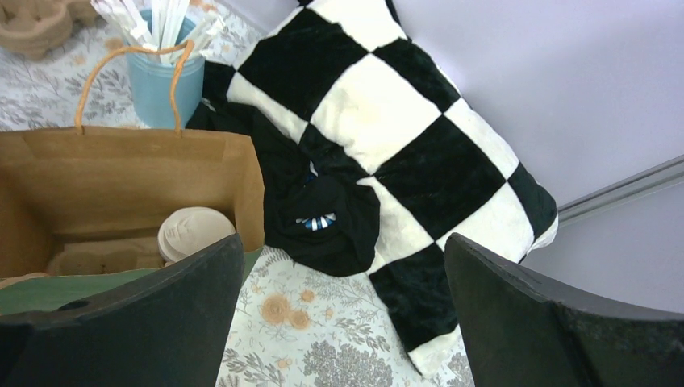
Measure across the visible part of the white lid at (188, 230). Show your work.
True size ≈ 7.9 cm
Edges: (159, 245), (222, 214)
Apparent size = √((222 − 159)² + (245 − 214)²) = 70 px
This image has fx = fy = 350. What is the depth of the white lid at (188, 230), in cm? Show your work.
Depth = focal length × true size ÷ apparent size = 350 × 7.9 ÷ 70 = 39.5 cm
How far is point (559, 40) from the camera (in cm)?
55.2
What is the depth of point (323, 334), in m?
0.552
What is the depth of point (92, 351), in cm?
6.1
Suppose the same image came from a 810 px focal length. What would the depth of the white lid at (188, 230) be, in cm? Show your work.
Depth = focal length × true size ÷ apparent size = 810 × 7.9 ÷ 70 = 91.4 cm
